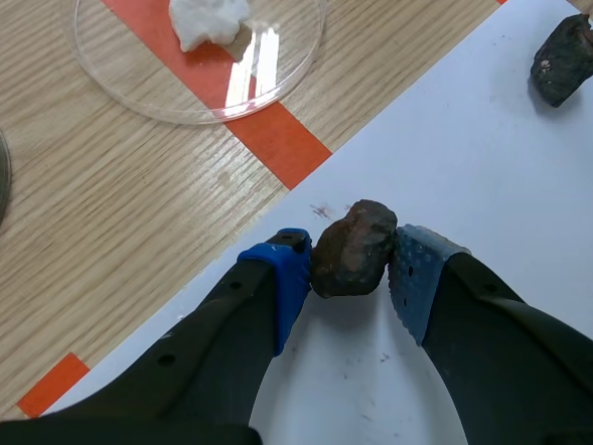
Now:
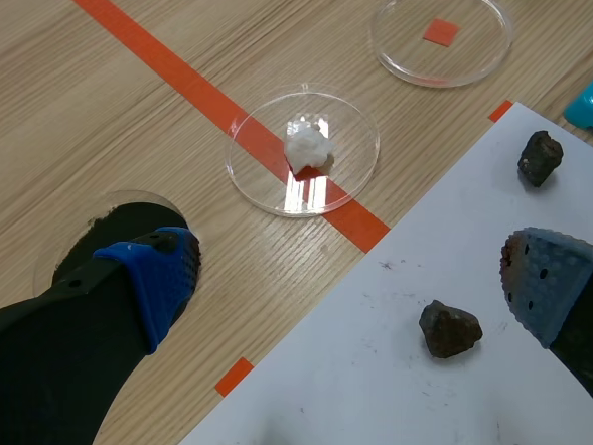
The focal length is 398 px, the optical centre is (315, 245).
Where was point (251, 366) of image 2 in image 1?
[84, 369]
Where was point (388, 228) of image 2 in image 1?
[328, 151]
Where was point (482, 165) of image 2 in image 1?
[478, 67]
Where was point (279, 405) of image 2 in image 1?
hidden
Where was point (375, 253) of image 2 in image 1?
[304, 190]
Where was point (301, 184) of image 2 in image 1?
[193, 69]
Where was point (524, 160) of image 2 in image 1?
[542, 63]
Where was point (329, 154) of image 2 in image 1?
[243, 23]
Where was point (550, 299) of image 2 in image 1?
on the gripper
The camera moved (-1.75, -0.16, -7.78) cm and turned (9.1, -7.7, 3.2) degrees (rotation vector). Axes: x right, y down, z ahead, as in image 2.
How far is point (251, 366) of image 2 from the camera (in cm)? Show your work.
Same point in image 1: (84, 369)
Lens distortion: small
With the camera's turn undone = (84, 369) rotated by (-9.1, 7.7, -3.2) degrees = (147, 443)
Shift in x = 147 - 251 = -104 px
Pixels from centre = 147 - 315 = -168 px
Depth = (focal length * move right - pixels from centre * move ahead) / shift = (398 * (-1.75) - (-168) * (-7.78)) / (-104) = (-696.5 - 1307.04) / (-104) = -2003.54 / (-104) = 19.3 cm
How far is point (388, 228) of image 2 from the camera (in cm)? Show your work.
Same point in image 1: (328, 151)
Lens distortion: small
With the camera's turn undone = (328, 151) rotated by (-9.1, 7.7, -3.2) degrees = (378, 213)
Shift in y = 213 - 228 = -15 px
Pixels from centre = 213 - 245 = -32 px
Depth = (focal length * move down - pixels from centre * move ahead) / shift = (398 * (-0.16) - (-32) * (-7.78)) / (-15) = (-63.68 - 248.96) / (-15) = -312.64 / (-15) = 20.8 cm
